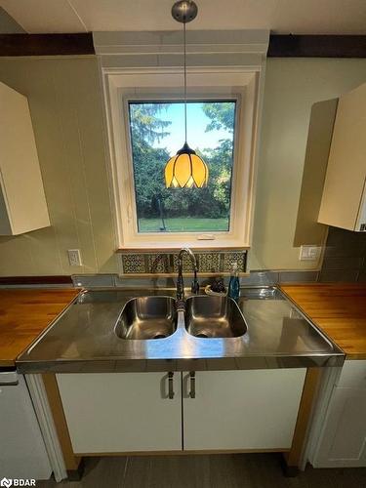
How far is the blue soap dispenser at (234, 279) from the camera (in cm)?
117.2
